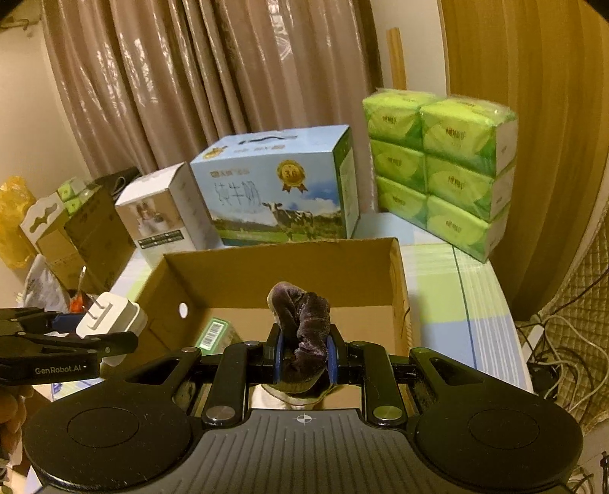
> How far does the purple scrunchie near <304, 326> sit from the surface at <345, 22>?
A) 882 mm
B) 1291 mm
B) 1291 mm
> Tell me the distance between the surface at <497, 84> and the surface at <344, 249>.
A) 432 mm
B) 51 mm
C) 105 mm
D) 213 mm
A) 432 mm
> What's the depth of the purple scrunchie near <304, 326> in this frame?
A) 44 mm
B) 73 mm
C) 120 mm
C) 120 mm
> Which is closer to the camera if you compare the surface at <497, 84> and the surface at <158, 83>?
A) the surface at <497, 84>
B) the surface at <158, 83>
A) the surface at <497, 84>
